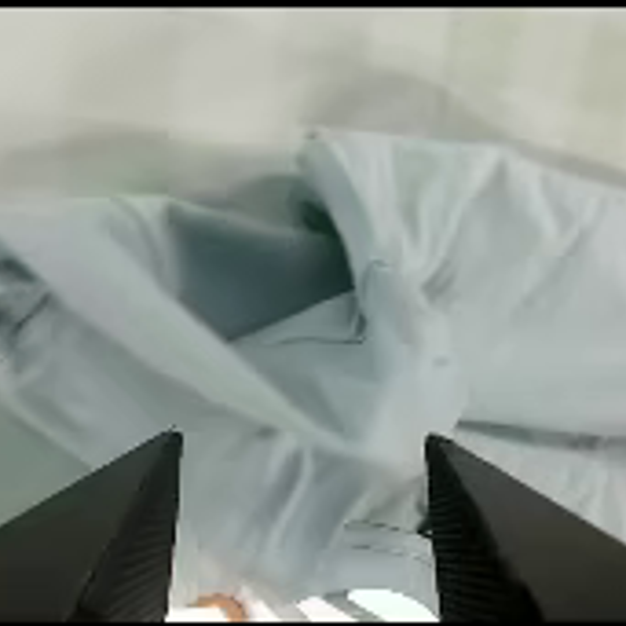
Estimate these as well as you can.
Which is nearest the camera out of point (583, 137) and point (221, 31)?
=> Point (221, 31) is nearer.
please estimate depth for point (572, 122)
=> Somewhere near 16.2 inches.
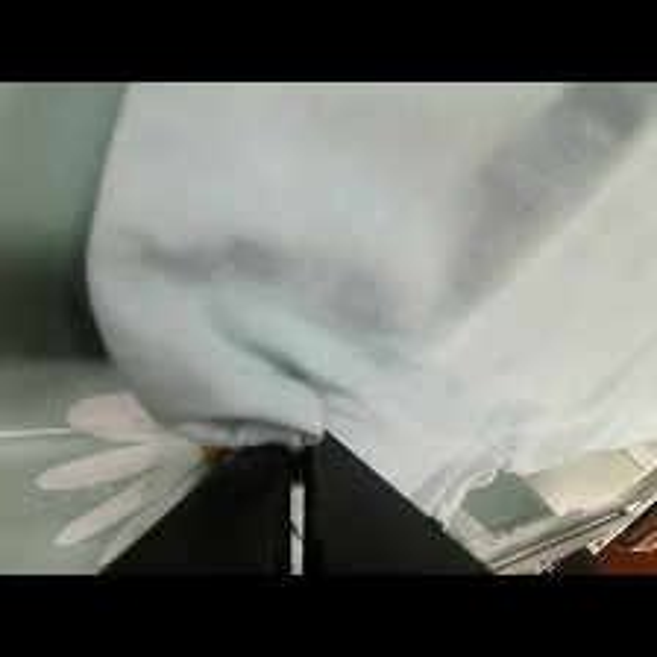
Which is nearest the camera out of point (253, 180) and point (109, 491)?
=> Point (253, 180) is nearer.
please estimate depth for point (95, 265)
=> Somewhere near 4.9 inches.
